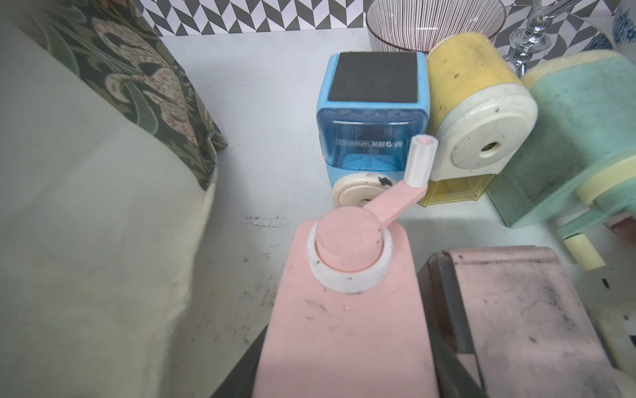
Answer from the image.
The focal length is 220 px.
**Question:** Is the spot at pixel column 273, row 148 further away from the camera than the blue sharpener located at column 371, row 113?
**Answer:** yes

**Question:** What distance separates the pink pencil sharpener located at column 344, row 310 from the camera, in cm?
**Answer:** roughly 6.8 centimeters

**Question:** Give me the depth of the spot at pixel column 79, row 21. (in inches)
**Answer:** roughly 4.2 inches

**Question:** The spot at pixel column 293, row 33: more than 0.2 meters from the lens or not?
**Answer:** yes

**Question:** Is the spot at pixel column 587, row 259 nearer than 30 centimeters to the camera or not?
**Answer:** yes

